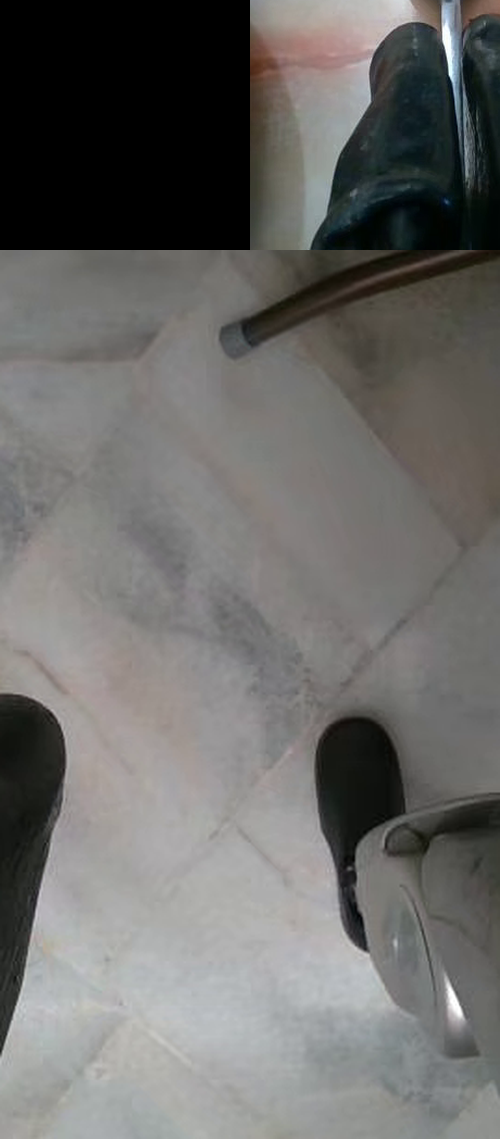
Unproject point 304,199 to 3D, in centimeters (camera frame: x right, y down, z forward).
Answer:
(-1.4, 1.5, 9.0)

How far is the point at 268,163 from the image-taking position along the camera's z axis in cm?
9.4

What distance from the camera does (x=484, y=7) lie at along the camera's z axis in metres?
0.111

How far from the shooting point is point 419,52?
0.266ft

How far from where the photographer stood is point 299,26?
0.107 m

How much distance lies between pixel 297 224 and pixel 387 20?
52 millimetres

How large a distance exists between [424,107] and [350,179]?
0.015 m

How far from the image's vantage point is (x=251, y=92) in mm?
101

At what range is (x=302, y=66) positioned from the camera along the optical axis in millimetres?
103

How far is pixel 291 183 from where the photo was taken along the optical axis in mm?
92

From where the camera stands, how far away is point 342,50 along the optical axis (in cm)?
10.4

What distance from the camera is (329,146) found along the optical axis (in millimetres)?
94

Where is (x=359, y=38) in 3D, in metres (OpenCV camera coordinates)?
(-0.004, -0.021, 0.105)

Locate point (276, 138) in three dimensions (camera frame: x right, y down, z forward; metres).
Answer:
(-0.021, 0.003, 0.096)

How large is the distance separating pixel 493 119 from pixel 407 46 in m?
0.028
